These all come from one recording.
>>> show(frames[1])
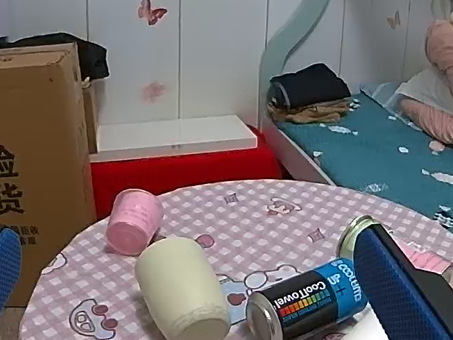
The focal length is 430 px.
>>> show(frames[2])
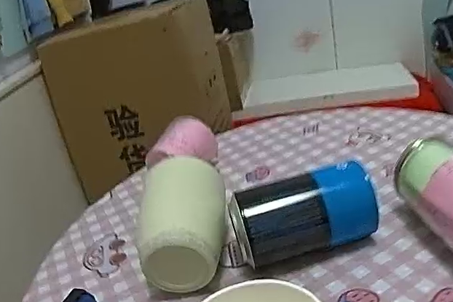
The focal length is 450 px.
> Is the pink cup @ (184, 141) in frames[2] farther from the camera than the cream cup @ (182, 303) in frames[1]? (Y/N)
Y
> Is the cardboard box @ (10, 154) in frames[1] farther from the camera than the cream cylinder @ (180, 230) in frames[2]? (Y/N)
Y
